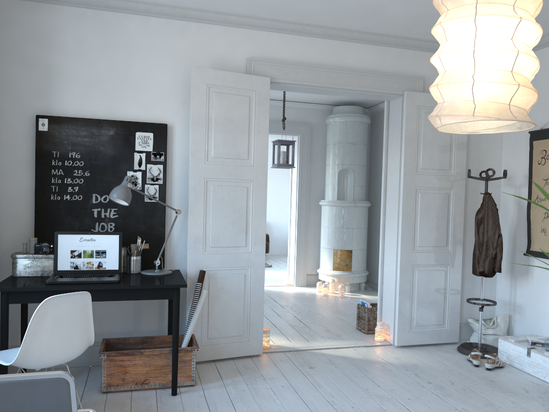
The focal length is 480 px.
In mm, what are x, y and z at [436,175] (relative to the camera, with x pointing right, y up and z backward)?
(1501, 362, -4414)

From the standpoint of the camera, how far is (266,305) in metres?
5.97

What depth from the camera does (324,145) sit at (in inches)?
292

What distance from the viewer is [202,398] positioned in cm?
316

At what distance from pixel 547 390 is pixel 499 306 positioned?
1.30m

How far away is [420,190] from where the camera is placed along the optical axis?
14.4 feet

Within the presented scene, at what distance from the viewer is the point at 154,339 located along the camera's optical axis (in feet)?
11.7

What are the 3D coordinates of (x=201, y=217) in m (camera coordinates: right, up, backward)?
(-0.58, -0.02, -3.77)

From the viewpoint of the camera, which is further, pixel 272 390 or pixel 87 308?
pixel 272 390

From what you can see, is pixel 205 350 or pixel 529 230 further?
pixel 529 230

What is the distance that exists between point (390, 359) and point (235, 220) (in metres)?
1.77

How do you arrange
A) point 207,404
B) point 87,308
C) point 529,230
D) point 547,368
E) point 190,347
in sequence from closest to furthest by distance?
point 87,308
point 207,404
point 190,347
point 547,368
point 529,230

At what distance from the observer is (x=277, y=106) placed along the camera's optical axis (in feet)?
23.5

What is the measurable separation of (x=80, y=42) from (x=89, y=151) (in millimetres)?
833

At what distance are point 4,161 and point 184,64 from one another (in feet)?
5.06

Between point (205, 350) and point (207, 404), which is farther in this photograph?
point (205, 350)

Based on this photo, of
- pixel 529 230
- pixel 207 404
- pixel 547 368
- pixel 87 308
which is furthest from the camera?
pixel 529 230

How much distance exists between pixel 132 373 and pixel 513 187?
376 cm

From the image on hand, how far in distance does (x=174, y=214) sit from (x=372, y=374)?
6.59 ft

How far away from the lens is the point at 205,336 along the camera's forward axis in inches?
151

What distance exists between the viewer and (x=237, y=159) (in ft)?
12.7

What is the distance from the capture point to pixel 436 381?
3.58 metres

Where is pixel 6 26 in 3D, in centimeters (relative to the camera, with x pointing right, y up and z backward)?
(-196, 138, -348)
